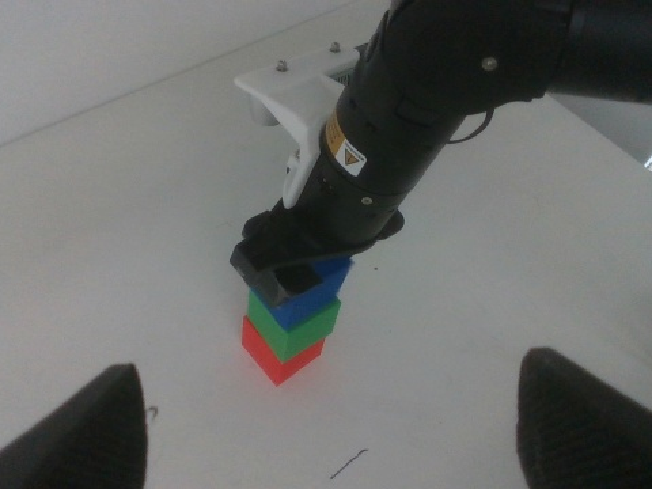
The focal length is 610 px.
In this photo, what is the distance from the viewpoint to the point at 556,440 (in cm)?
10.2

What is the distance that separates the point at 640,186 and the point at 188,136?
531 mm

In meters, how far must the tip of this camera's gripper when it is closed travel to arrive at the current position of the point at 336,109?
0.204

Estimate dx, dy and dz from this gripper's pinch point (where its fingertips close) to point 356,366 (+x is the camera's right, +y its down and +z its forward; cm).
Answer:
(2.5, 7.6, 42.3)

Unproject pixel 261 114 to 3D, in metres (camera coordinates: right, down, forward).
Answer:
(-0.036, -0.072, 0.343)

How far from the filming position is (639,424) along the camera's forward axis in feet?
0.285

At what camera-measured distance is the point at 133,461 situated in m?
0.111

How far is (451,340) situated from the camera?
22.46 inches

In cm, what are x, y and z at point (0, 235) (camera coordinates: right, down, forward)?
(-31.4, -0.9, 59.2)

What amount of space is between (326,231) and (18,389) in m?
0.323

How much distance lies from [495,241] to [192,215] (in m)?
0.319

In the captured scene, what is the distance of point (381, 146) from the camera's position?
0.280 m

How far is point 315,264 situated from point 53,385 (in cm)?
26.1

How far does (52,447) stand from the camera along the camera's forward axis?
0.086 meters

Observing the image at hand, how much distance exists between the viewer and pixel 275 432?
49.7 centimetres

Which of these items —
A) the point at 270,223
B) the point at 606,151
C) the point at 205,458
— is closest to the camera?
the point at 270,223

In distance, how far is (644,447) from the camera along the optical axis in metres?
0.081

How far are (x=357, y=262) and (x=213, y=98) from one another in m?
0.287

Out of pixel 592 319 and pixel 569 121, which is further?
pixel 569 121

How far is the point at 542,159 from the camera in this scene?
0.748 metres

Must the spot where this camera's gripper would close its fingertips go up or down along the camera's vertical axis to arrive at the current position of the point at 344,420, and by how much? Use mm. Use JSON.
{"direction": "down", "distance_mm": 114}

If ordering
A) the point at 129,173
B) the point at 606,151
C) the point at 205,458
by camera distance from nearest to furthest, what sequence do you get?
the point at 205,458 < the point at 129,173 < the point at 606,151

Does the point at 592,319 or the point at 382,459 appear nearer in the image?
the point at 382,459

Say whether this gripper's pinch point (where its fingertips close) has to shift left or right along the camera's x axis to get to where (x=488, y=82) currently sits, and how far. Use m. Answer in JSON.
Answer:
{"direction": "right", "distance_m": 0.061}

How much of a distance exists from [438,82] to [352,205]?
0.291ft

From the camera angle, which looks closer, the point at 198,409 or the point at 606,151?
the point at 198,409

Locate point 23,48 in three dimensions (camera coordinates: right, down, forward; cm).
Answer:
(-28.7, -18.6, 58.2)
